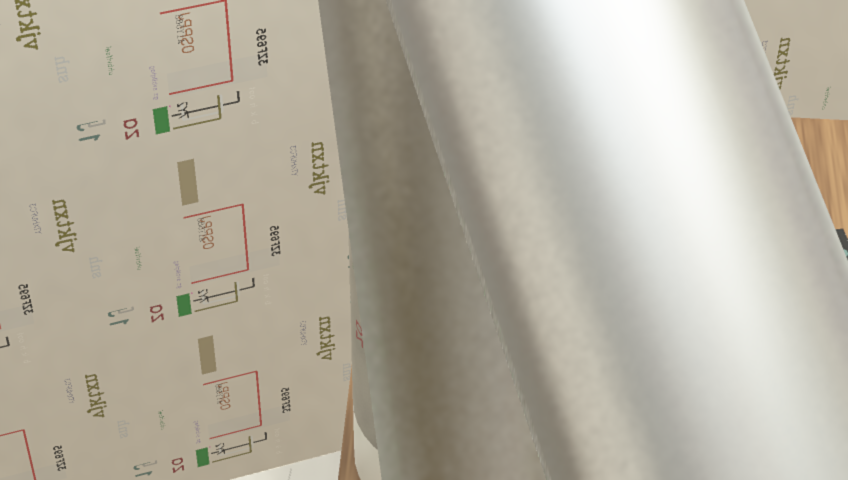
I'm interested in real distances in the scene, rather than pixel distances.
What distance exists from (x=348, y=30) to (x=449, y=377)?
4.47 inches

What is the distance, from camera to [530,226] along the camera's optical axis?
14.01 inches

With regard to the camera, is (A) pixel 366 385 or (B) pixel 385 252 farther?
(A) pixel 366 385

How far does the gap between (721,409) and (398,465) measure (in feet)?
0.784

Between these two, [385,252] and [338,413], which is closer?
[385,252]

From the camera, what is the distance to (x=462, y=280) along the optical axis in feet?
1.640

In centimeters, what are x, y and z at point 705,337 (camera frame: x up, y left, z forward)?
(-1.8, -5.2, 33.7)

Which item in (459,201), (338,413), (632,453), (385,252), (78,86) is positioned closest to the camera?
(632,453)

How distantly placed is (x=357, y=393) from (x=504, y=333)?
18.42 inches

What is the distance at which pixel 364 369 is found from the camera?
0.807 metres

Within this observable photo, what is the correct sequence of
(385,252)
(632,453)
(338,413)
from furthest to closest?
(338,413) → (385,252) → (632,453)

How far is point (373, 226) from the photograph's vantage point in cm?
50.2

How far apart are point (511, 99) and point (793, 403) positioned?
0.080 meters

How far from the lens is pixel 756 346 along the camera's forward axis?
0.337m

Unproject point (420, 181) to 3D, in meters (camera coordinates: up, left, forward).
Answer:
(0.015, 0.001, 0.481)

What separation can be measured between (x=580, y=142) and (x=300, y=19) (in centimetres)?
79.8

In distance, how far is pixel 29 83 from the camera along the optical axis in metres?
1.098

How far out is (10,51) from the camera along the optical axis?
3.533 feet

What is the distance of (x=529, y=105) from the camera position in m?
0.357

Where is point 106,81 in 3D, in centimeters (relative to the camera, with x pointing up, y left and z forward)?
(9.7, 19.4, 111.6)

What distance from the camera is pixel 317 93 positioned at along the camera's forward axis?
118.1 cm

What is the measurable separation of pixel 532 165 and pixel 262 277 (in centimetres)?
93.7

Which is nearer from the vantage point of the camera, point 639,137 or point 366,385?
point 639,137
